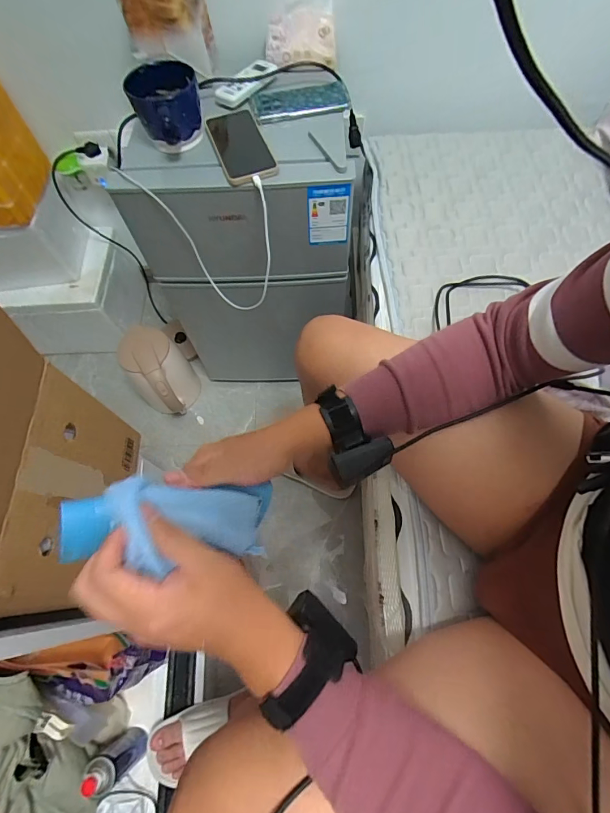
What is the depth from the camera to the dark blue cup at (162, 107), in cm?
58.0
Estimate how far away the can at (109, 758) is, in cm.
62.8
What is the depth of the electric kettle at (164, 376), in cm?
101.0
